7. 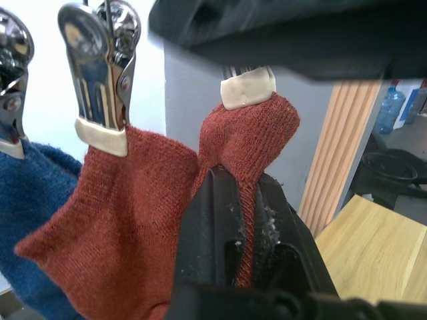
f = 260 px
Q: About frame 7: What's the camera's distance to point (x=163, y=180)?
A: 3.8 inches
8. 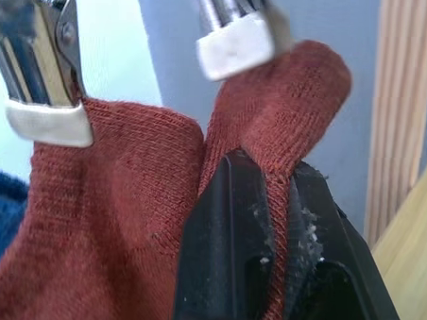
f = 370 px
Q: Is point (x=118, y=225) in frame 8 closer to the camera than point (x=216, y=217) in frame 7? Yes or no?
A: No
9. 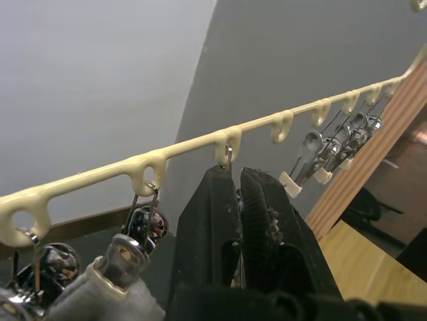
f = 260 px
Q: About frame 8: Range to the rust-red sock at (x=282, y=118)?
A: 3.4 inches
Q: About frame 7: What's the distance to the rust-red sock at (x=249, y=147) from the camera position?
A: 3.2 inches
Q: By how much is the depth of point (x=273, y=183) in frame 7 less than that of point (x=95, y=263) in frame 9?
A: 0.9 inches
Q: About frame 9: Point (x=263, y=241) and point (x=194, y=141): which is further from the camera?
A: Point (x=194, y=141)
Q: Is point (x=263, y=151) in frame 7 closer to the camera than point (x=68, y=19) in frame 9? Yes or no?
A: Yes
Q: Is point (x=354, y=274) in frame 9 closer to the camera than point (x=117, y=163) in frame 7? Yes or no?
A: No
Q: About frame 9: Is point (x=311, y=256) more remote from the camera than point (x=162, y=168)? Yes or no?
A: No
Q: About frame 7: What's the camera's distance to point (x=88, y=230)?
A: 3.9 inches
